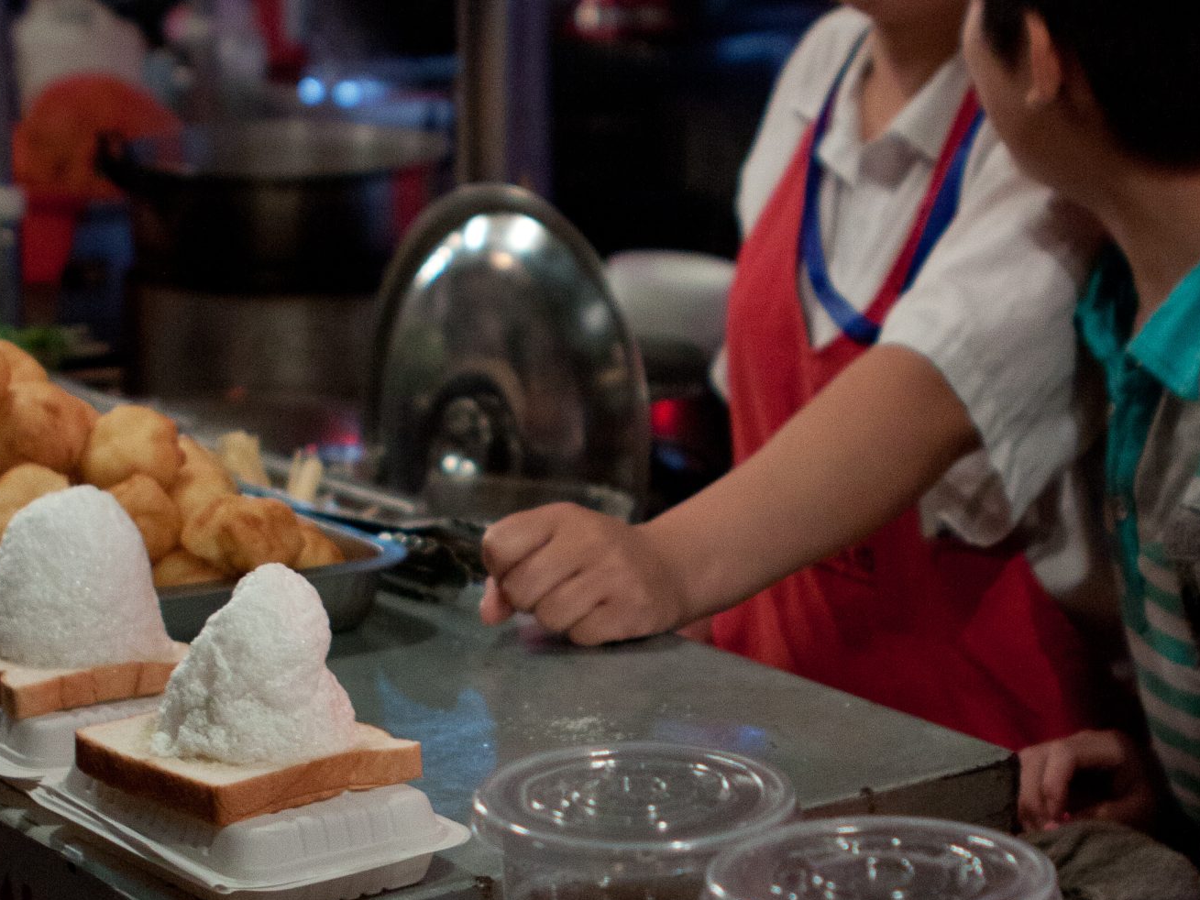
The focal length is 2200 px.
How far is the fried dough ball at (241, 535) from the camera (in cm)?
164.5
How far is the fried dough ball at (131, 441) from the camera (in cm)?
170.8
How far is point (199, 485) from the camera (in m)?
1.724
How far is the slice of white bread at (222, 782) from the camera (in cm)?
115.7
